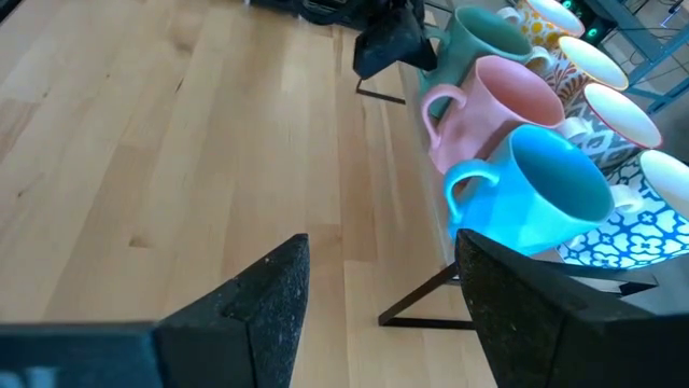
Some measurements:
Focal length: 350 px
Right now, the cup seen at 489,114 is 22.0 cm from the gripper tips.
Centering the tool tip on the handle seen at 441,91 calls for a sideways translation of 7.1 cm to the right.
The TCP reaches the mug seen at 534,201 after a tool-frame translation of 11.6 cm to the right, 3.0 cm down and 11.9 cm forward.
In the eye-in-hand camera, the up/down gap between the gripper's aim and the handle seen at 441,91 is 3.3 cm up.
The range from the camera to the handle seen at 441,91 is 29.3 cm.
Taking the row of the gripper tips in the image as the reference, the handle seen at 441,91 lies above it.
